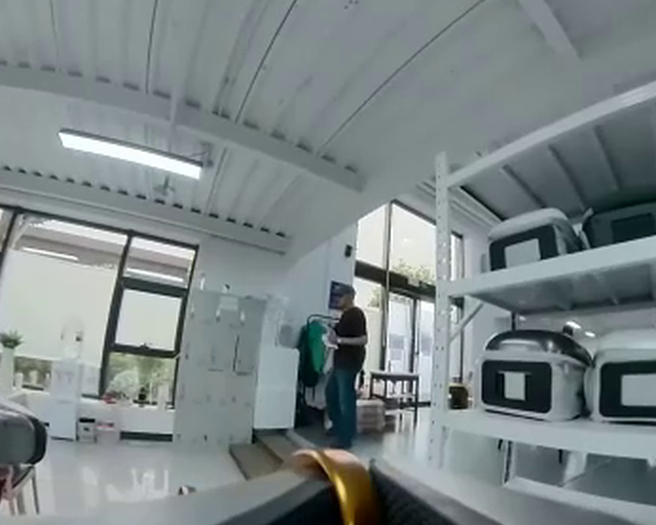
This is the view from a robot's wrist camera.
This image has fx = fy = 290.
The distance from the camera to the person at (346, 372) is 261 centimetres.
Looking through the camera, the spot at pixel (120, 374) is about 289 centimetres away.
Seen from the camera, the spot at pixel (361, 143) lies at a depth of 226 centimetres.
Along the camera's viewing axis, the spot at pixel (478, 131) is 169 centimetres out.
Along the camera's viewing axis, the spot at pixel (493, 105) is 159 centimetres out.
